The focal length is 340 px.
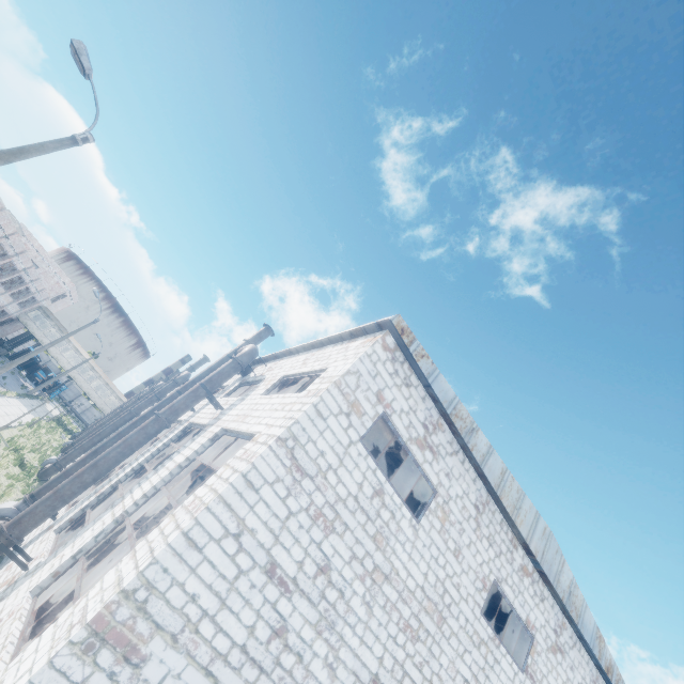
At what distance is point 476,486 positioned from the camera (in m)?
10.3

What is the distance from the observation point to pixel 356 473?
7930 millimetres

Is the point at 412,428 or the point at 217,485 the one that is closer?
the point at 217,485

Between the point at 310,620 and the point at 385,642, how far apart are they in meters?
2.20

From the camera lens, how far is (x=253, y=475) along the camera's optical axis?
21.7 ft

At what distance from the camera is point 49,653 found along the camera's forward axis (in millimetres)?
4801

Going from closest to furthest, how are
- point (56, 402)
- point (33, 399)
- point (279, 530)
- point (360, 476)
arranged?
1. point (279, 530)
2. point (360, 476)
3. point (33, 399)
4. point (56, 402)

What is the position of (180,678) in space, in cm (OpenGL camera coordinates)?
(-259, -537, -546)

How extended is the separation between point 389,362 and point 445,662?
24.9 ft

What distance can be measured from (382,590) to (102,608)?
18.2 ft

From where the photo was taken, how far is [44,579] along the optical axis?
7.61 metres

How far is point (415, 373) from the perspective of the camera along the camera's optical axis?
9.52 m

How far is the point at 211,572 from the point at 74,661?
193cm

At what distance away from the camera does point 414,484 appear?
14.7 metres

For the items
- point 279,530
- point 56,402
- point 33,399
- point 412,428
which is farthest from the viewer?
point 56,402

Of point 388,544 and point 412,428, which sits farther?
point 412,428

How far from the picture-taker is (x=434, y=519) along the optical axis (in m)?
9.09

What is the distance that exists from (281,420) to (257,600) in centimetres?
331

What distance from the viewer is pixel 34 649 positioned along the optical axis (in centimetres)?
514

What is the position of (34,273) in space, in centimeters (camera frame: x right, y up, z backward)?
(-3560, 799, -3962)

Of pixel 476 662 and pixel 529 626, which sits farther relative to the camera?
pixel 529 626

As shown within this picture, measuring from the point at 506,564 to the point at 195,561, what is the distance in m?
9.40

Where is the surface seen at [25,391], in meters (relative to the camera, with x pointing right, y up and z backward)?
(-39.41, -6.18, -42.53)
